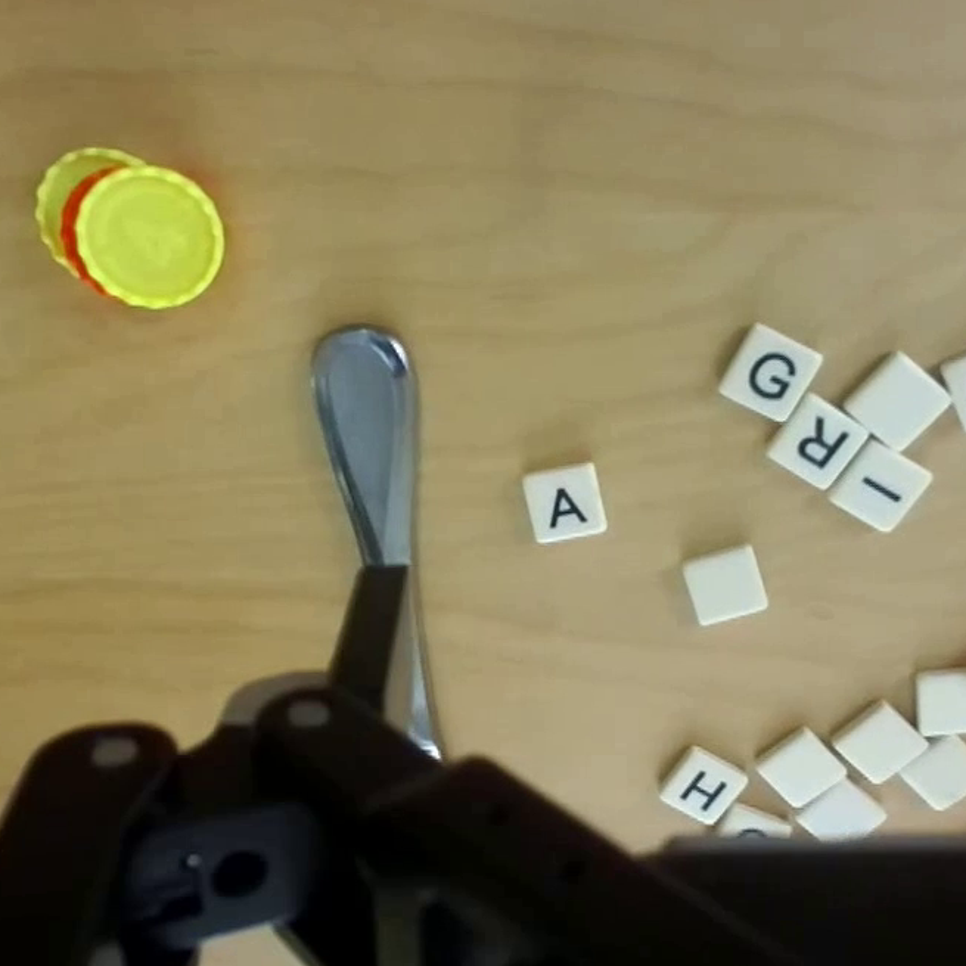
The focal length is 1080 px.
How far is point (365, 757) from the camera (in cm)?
10.7
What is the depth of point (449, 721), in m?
0.304
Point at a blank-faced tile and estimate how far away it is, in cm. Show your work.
Position in the image: (900, 398)
Endpoints: (869, 430), (926, 373)
Span in the image = sqrt((926 - 869)**2 + (430 - 373)**2) = 81 px
True span ~ 1.9 cm
Depth = focal length * true span / span in the image = 1080 * 1.9 / 81 = 25.3 cm
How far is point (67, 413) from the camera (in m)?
0.276
